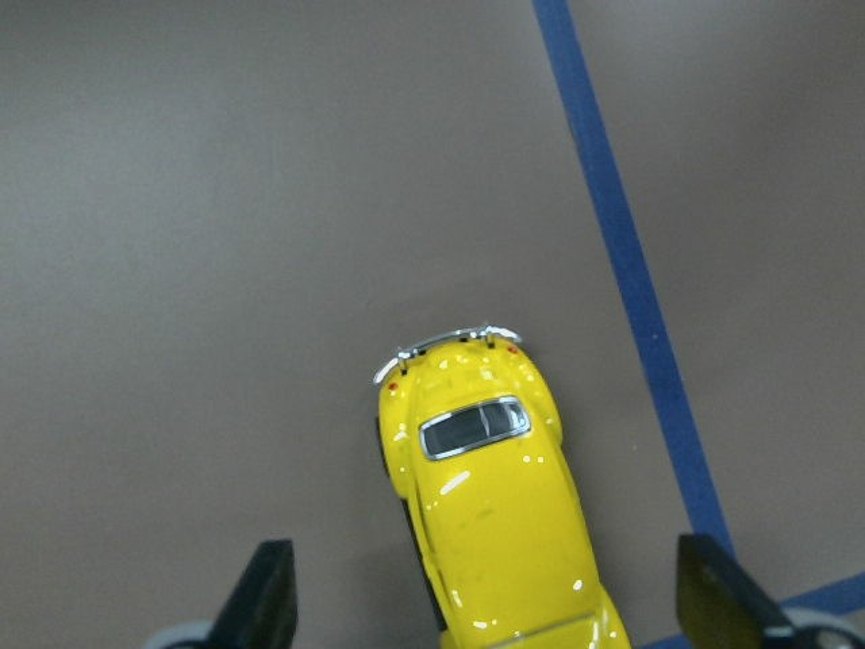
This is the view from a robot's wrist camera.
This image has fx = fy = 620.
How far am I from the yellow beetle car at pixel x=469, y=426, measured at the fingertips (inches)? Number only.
1.4
